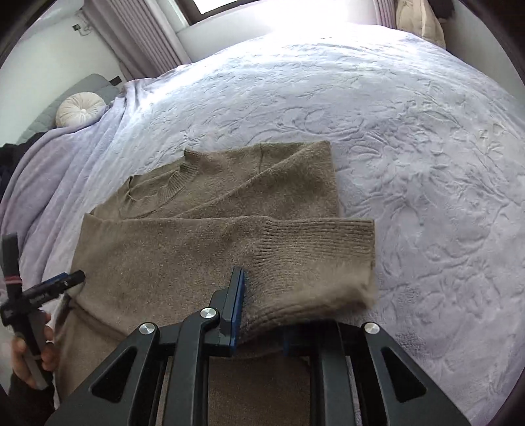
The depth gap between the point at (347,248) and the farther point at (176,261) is 5.6 cm.
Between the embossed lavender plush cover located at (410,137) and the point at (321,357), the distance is 19.1 cm.
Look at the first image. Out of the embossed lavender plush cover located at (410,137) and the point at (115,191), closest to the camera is the embossed lavender plush cover located at (410,137).
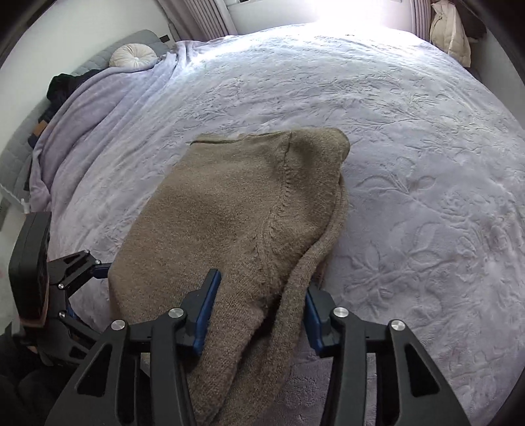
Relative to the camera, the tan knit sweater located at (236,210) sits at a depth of 15.6 cm.
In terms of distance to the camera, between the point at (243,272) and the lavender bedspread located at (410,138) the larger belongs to the lavender bedspread located at (410,138).
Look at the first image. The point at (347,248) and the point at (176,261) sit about 13.1 cm from each other.
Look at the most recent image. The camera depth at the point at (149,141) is 39.5 cm.
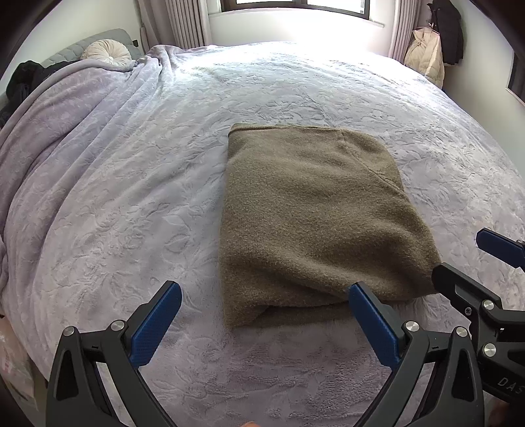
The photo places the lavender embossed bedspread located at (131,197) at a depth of 26.1 cm.
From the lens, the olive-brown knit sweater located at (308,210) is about 18.2 cm away.
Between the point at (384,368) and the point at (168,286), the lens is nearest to the point at (168,286).
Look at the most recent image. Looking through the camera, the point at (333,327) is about 15.7 cm away.
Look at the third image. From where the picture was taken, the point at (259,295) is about 14.5 cm away.
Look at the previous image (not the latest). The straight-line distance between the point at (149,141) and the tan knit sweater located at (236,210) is 37.8 cm.
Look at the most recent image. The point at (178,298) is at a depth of 11.1 cm.
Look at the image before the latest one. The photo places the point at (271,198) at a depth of 15.0 cm.
